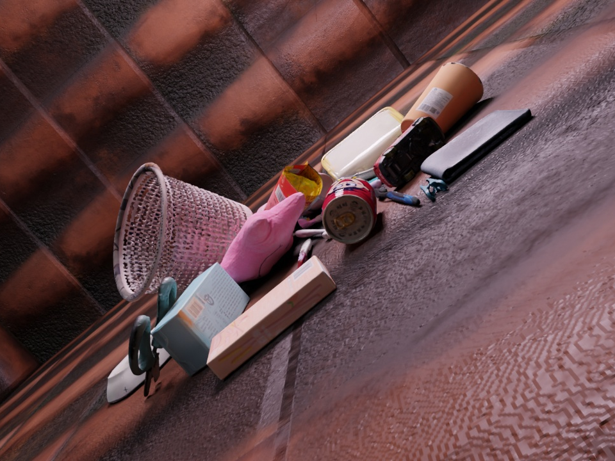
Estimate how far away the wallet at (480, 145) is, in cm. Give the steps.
Edges: (431, 177), (518, 109)
True size ~ 12.7 cm
Size in pixels = sqrt((518 - 431)**2 + (177 - 109)**2) = 110 px
Focal length ~ 590 px
Distance from the camera = focal length * true size / size in pixels = 590 * 12.7 / 110 = 68.1 cm
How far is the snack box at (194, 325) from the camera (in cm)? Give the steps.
Edges: (234, 280), (171, 356)
True size ~ 13.2 cm
Size in pixels = sqrt((234 - 171)**2 + (356 - 280)**2) = 99 px
Distance from the camera = focal length * true size / size in pixels = 590 * 13.2 / 99 = 78.7 cm
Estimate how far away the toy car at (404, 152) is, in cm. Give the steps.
Edges: (381, 181), (438, 125)
True size ~ 11.0 cm
Size in pixels = sqrt((438 - 381)**2 + (181 - 125)**2) = 80 px
Distance from the camera = focal length * true size / size in pixels = 590 * 11.0 / 80 = 81.1 cm
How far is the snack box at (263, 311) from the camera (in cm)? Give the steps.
Edges: (207, 365), (327, 269)
True size ~ 16.9 cm
Size in pixels = sqrt((327 - 207)**2 + (365 - 269)**2) = 154 px
Distance from the camera = focal length * true size / size in pixels = 590 * 16.9 / 154 = 64.7 cm
